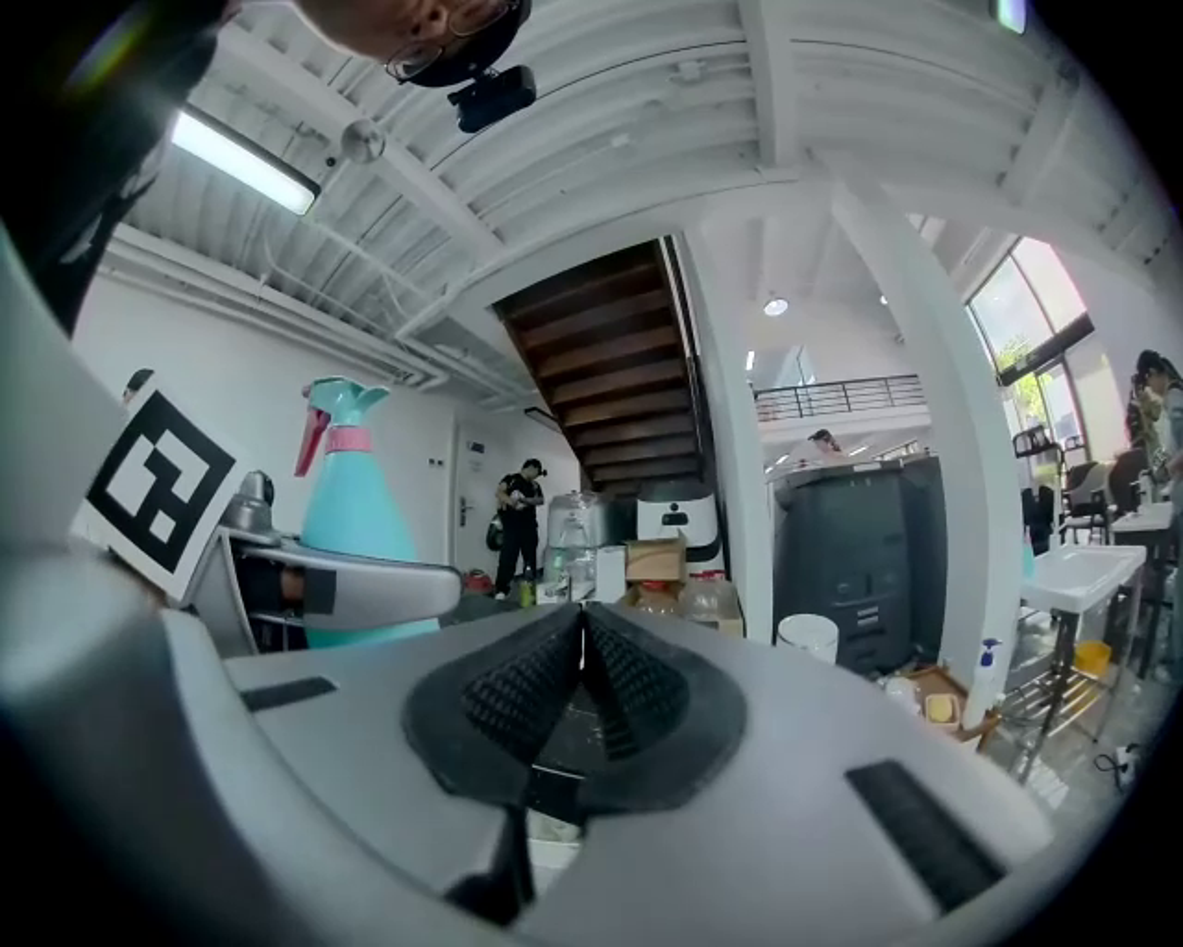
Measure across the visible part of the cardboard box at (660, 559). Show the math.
True span ≈ 31.5 cm
Endpoints: (627, 559), (684, 559)
Span in the image = 684 − 627 = 57 px
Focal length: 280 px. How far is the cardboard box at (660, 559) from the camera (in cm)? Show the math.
Depth = focal length × true span ÷ span in the image = 280 × 31.5 ÷ 57 = 154.7 cm
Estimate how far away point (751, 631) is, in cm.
86.1
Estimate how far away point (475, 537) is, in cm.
307.9
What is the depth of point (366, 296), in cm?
163.7
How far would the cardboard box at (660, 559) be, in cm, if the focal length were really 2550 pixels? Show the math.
Depth = focal length × true span ÷ span in the image = 2550 × 31.5 ÷ 57 = 1409.2 cm
